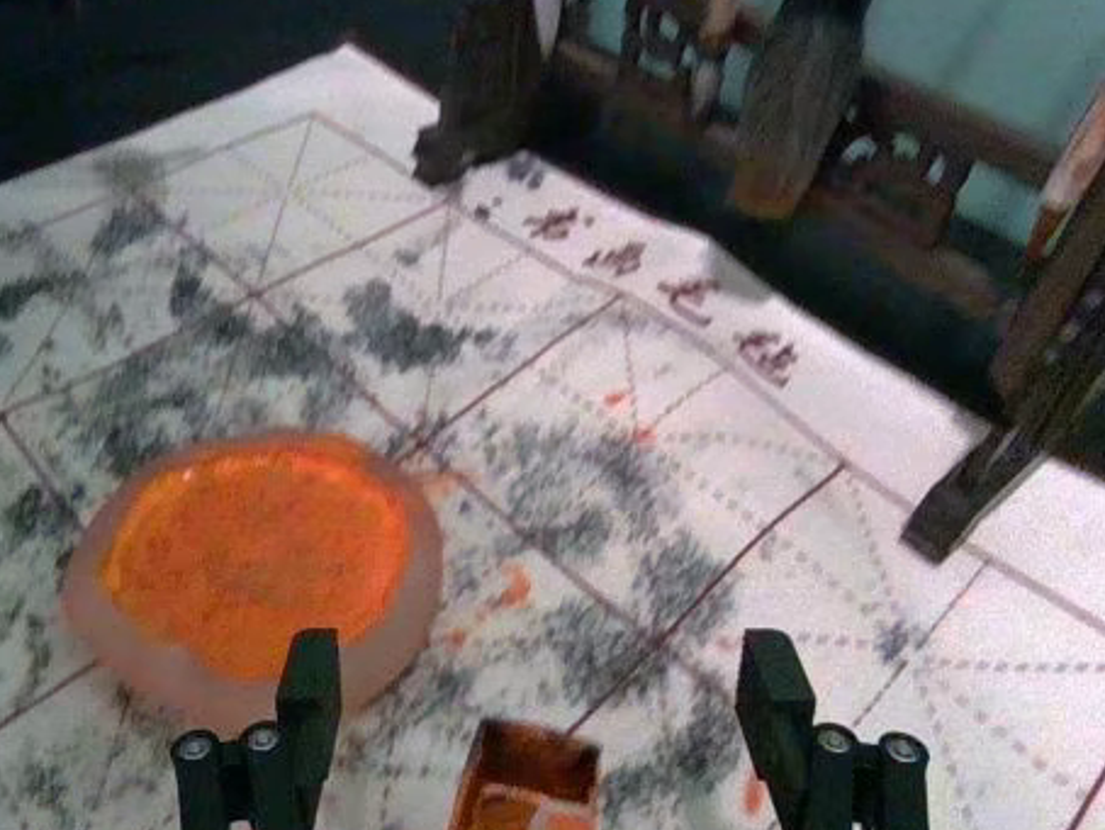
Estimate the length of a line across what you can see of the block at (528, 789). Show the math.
Physical span ≈ 2.9 cm
Edge pixels: (458, 789), (597, 789)
Span in the image = 597 − 458 = 139 px
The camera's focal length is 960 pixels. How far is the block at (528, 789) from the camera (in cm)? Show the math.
Distance = focal length × physical span ÷ span in the image = 960 × 2.9 ÷ 139 = 20.0 cm
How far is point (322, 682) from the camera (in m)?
0.148
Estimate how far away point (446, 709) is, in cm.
25.1
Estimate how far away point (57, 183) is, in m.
0.417
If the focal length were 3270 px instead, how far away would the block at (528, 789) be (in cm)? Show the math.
Distance = focal length × physical span ÷ span in the image = 3270 × 2.9 ÷ 139 = 68.2 cm
